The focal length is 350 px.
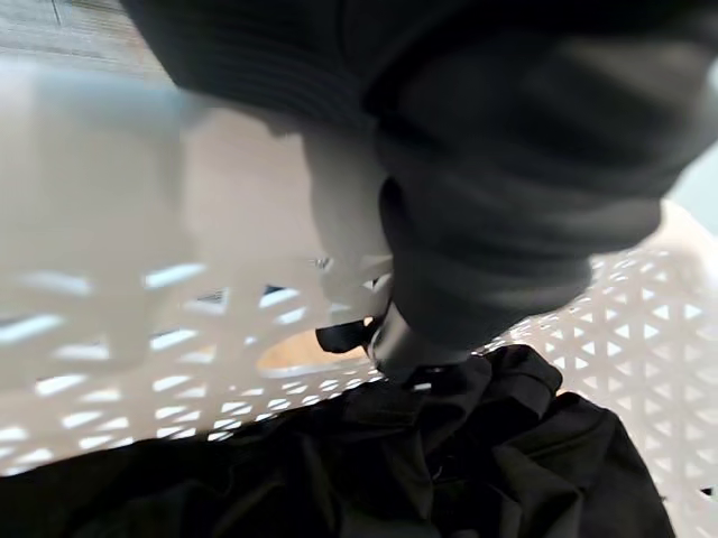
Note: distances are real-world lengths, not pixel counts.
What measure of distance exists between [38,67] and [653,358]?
25.7 cm

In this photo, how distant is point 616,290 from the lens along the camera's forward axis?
20.8 centimetres

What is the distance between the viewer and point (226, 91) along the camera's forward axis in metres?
0.055

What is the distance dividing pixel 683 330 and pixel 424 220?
19.6 cm

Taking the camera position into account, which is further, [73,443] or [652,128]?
[73,443]

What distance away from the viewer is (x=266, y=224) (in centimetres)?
6.2

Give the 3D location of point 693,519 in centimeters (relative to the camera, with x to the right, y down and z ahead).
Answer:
(16.1, 11.4, 17.1)

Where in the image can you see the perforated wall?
(113, 337)

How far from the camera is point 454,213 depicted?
6.1 centimetres

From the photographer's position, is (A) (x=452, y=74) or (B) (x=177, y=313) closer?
(A) (x=452, y=74)

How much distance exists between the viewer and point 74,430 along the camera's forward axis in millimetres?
96

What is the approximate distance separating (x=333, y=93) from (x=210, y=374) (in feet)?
0.265

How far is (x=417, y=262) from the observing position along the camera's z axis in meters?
0.073

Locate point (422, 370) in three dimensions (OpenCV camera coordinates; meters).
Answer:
(0.018, 0.026, 0.112)

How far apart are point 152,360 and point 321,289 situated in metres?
0.043

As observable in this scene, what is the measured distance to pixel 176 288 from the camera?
65mm

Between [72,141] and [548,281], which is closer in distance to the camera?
[72,141]

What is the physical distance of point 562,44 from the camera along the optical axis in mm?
40
